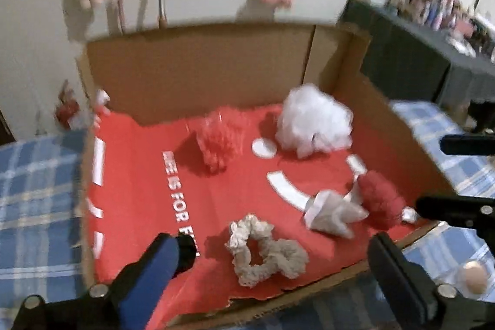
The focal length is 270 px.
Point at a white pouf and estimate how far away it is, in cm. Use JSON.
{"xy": [313, 121], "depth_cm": 31.1}
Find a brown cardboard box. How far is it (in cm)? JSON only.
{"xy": [202, 66], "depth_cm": 30.4}
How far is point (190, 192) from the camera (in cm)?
27.9
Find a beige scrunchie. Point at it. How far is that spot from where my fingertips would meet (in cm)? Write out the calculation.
Where the fingertips would meet: pixel (271, 233), depth ≈ 13.1 cm
Beige scrunchie: pixel (267, 256), depth ≈ 22.2 cm
Ahead = object depth - fingertip depth = 22.2 - 13.1 = 9.1 cm
Right of the fingertips ≈ -0.4 cm
Down from the fingertips ≈ 4.5 cm
Distance = √(ahead² + right² + down²) = √(9.1² + (-0.4)² + 4.5²) = 10.2 cm
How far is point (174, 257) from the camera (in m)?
0.105
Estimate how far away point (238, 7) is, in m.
1.031
